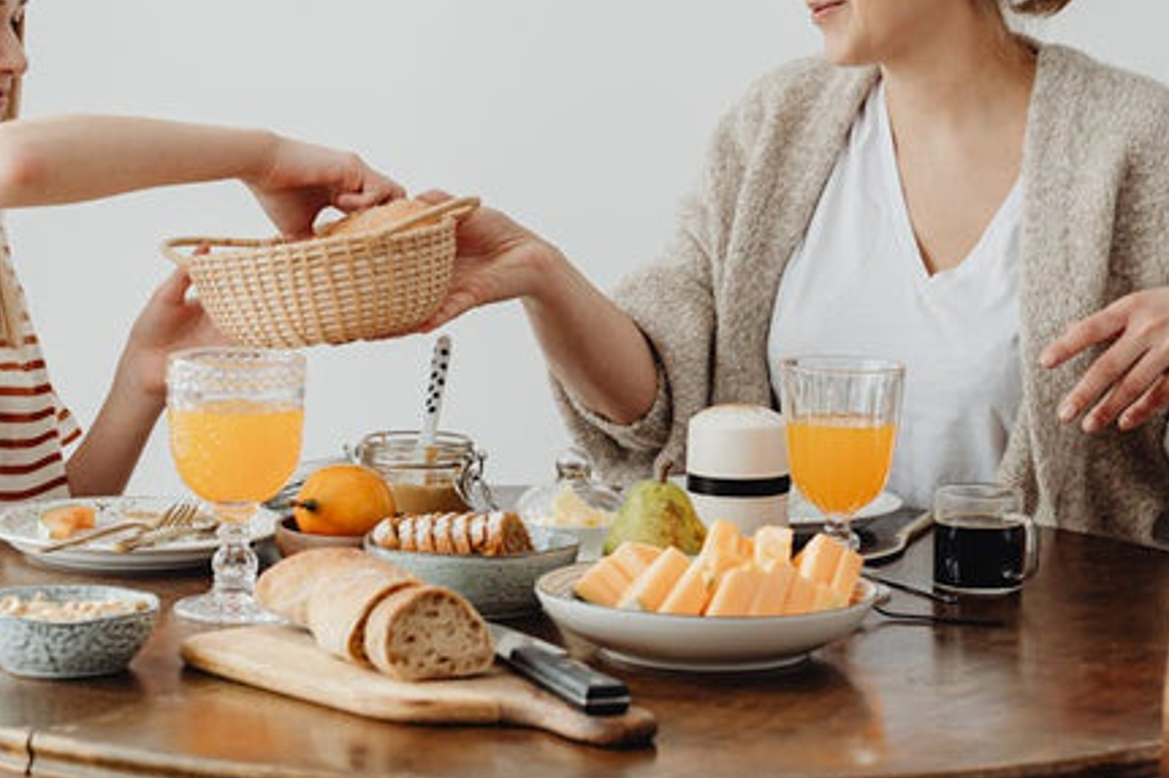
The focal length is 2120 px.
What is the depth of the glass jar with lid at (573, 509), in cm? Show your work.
Opposite edges: (531, 487), (600, 553)
True span ≈ 7.5 cm
Span in pixels = √((600 − 531)² + (553 − 487)²) = 95 px
Distance = focal length × true span ÷ span in pixels = 2120 × 7.5 ÷ 95 = 167.4 cm
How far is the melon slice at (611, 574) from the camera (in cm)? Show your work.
Opposite edges: (642, 545), (589, 602)
True span ≈ 5.0 cm
Span in pixels = √((642 − 589)² + (602 − 545)²) = 78 px
Distance = focal length × true span ÷ span in pixels = 2120 × 5.0 ÷ 78 = 135.9 cm
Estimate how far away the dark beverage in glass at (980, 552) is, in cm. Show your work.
Opposite edges: (933, 556), (1029, 556)
True span ≈ 7.1 cm
Span in pixels = 1029 − 933 = 96 px
Distance = focal length × true span ÷ span in pixels = 2120 × 7.1 ÷ 96 = 156.8 cm
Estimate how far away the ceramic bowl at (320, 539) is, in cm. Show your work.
Opposite edges: (274, 544), (365, 534)
True span ≈ 7.2 cm
Span in pixels = √((365 − 274)² + (544 − 534)²) = 92 px
Distance = focal length × true span ÷ span in pixels = 2120 × 7.2 ÷ 92 = 165.9 cm
